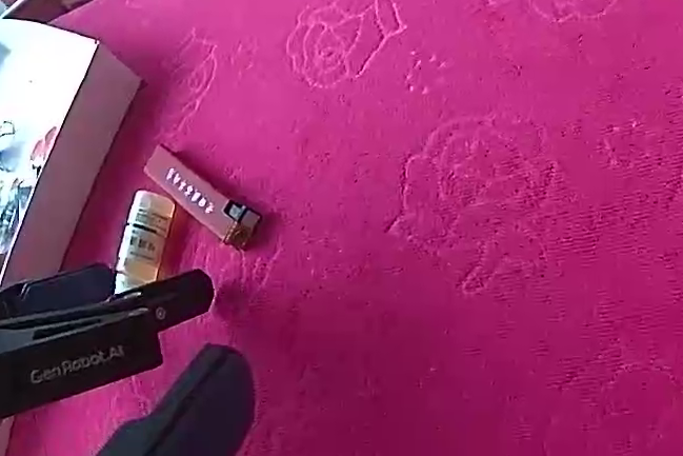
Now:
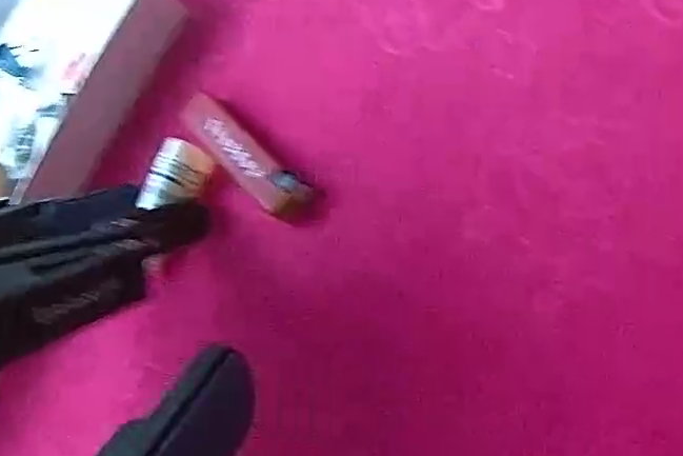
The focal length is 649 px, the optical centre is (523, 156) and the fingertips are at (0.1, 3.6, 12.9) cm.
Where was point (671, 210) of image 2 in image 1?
[581, 188]
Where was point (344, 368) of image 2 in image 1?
[308, 371]
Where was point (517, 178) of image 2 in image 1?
[438, 181]
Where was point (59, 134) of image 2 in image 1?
[33, 205]
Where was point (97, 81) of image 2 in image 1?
[64, 152]
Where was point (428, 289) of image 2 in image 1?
[372, 290]
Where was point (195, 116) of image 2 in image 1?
[156, 169]
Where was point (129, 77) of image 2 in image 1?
[95, 144]
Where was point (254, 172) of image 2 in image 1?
[211, 209]
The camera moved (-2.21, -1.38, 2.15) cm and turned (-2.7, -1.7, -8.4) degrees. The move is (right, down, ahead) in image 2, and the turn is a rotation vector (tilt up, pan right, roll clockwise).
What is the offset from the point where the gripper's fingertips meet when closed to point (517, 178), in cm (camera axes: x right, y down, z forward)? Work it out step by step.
Match in image 1: (438, 181)
Lens distortion: small
With the camera's turn undone = (438, 181) rotated by (2.7, 1.7, 8.4) degrees = (457, 139)
Disparity in x = 457 - 517 = -60 px
Pixels from centre = 457 - 523 = -66 px
Depth = (focal length * move right - pixels from centre * move ahead) / disparity = (649 * (-2.21) - (-66) * 2.15) / (-60) = (-1434.29 - (-141.9)) / (-60) = -1292.39 / (-60) = 21.5 cm
Right of the camera = (x - centre x) * depth / focal length = (517 - 523) * 21.5 / 649 = -0.2 cm
Down from the camera = (y - centre y) * depth / focal length = (178 - 156) * 21.5 / 649 = 0.7 cm
Offset = (right, down, depth) - fingertips = (-0.2, 0.7, 21.5) - (0.1, 3.6, 12.9) = (-0.3, -2.9, 8.6) cm
Would the fingertips close on that exact spot? no
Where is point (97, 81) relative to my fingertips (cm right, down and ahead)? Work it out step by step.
Match in image 1: (64, 152)
Lens distortion: too large to triangulate
Depth ~ 25.9 cm
Right of the camera ~ -20.3 cm
Down from the camera ~ -3.6 cm
Offset = (right, down, depth) - fingertips = (-20.3, -3.6, 25.9) - (0.1, 3.6, 12.9) = (-20.4, -7.2, 13.0) cm
Would the fingertips close on that exact spot? no
